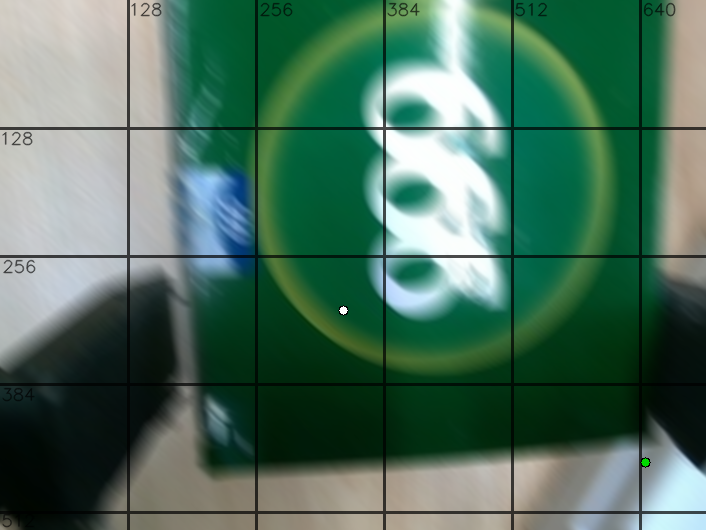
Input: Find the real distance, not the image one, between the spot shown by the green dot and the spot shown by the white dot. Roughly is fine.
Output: 5 inches
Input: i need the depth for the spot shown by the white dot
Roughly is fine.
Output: 3 inches
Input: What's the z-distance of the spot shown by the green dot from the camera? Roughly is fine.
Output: 5 inches
